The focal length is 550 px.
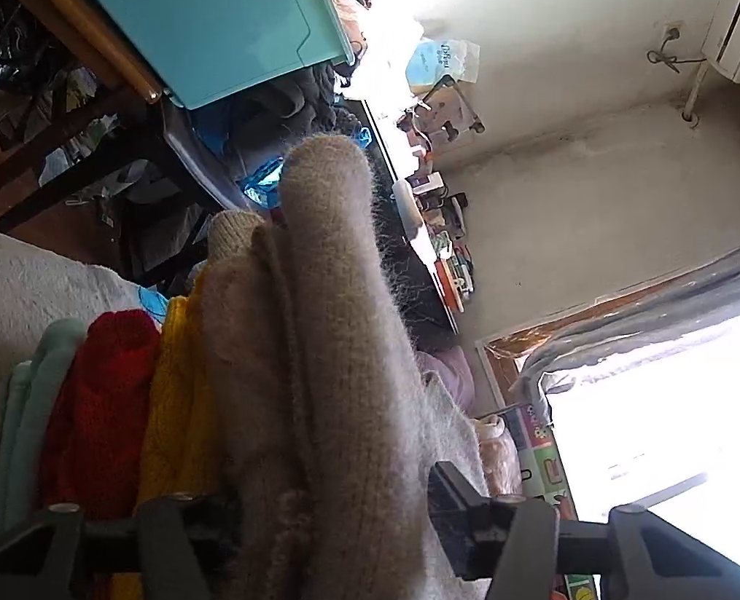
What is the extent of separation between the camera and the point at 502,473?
1.475m

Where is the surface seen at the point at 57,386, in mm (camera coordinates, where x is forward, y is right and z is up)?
(217, -143, -37)

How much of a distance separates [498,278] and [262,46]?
147.8 cm

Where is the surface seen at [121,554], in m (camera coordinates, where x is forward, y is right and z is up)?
(0.079, -0.043, -0.043)

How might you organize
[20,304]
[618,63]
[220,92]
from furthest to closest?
1. [618,63]
2. [220,92]
3. [20,304]

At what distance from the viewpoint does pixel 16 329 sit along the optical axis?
243 millimetres

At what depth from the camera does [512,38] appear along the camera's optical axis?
1546mm

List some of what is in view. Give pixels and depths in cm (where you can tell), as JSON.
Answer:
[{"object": "bunched beige knit sweater", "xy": [326, 354], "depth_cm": 11.3}, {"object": "wooden table", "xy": [71, 19], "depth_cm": 57.1}, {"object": "bright window", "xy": [705, 456]}]

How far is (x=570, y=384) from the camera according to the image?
1.746m

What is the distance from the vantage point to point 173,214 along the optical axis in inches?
52.46

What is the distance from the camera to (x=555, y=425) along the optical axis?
1775 mm

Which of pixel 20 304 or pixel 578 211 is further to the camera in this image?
pixel 578 211

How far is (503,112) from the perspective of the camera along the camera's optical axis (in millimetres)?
1932

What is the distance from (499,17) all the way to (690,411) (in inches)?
60.46

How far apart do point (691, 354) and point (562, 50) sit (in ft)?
3.972

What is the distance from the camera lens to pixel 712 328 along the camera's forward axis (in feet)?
5.533

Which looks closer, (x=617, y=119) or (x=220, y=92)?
(x=220, y=92)

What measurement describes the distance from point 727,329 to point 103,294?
2.052m
